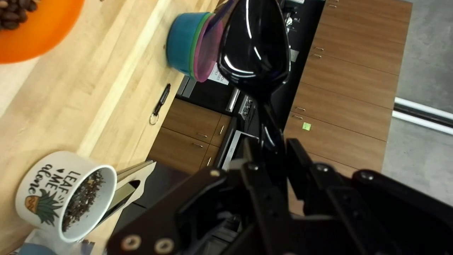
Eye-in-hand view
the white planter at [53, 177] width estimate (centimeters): 9
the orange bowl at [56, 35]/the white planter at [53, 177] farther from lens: white planter
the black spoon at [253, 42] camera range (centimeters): 17
